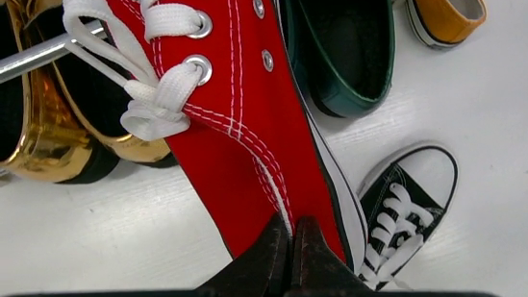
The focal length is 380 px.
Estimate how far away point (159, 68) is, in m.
0.114
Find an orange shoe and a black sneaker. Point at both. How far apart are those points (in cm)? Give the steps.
Orange shoe: pixel (445, 5), depth ≈ 35.8 cm
Black sneaker: pixel (407, 192), depth ≈ 36.0 cm
Gap across the image ≈ 18.4 cm
Depth gap = 36.0 - 35.8 = 0.2 cm
Total distance = sqrt(gap across the image^2 + depth gap^2) = sqrt(18.4^2 + 0.2^2) = 18.4 cm
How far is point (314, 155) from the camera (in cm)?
15.2
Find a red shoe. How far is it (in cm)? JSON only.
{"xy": [227, 107], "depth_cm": 11.7}
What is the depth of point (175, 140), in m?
0.138
